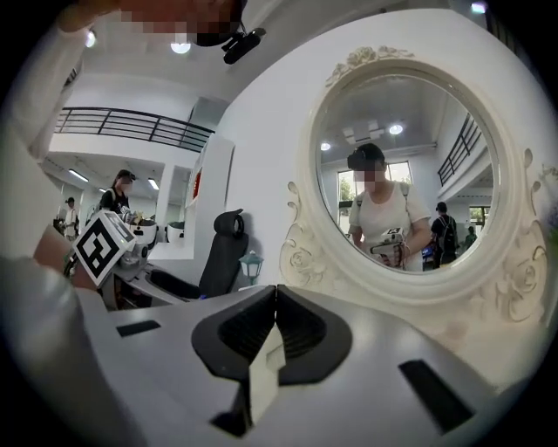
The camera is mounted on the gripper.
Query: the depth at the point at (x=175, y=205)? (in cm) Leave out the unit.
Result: 261.0
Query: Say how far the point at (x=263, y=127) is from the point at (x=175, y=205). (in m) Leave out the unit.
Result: 2.969
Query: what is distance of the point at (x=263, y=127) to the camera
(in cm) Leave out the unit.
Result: 79.6
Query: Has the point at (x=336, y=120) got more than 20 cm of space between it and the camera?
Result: yes
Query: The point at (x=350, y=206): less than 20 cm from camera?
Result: no
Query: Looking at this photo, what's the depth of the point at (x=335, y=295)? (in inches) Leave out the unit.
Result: 10.6
